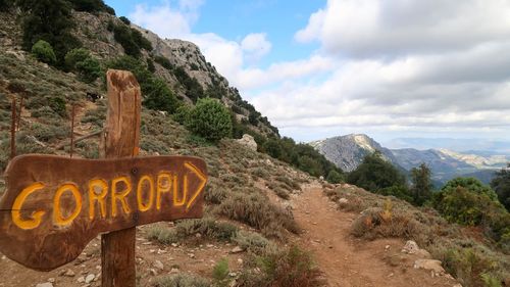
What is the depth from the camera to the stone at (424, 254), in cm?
679.3
